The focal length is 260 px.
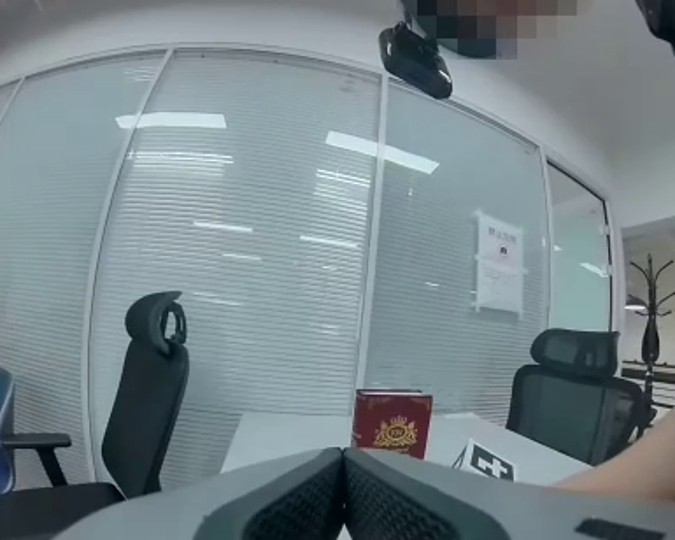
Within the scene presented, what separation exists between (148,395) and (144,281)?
0.509m

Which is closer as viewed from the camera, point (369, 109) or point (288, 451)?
point (288, 451)

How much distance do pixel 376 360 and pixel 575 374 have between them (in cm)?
75.0

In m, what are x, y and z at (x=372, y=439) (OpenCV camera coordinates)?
(0.069, 0.330, 0.447)

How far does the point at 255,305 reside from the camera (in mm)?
951

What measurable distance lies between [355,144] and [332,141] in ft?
0.333

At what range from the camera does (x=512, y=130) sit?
1.412 m

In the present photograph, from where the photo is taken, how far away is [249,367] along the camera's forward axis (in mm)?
903

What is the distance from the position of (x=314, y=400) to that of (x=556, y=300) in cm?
151.1

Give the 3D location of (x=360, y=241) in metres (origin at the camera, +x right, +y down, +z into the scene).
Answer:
(0.091, -0.119, 1.078)

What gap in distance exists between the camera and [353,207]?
1.101m

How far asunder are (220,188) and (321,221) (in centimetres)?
42.5

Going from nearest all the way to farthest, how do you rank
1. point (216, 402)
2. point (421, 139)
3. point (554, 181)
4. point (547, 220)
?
point (216, 402) → point (421, 139) → point (547, 220) → point (554, 181)

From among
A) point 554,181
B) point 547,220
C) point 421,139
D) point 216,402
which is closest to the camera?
point 216,402

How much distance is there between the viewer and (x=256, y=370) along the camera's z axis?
90.5 centimetres

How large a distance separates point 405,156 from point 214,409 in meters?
1.348

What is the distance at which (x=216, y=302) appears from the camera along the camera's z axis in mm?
927

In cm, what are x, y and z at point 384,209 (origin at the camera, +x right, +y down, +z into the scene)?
(19.9, -26.1, 112.6)

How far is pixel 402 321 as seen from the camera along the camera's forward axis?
1050 mm

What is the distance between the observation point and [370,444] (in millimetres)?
444

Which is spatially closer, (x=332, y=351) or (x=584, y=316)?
(x=332, y=351)

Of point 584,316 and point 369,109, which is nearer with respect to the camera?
point 369,109

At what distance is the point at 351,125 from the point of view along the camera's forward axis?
1.181 m
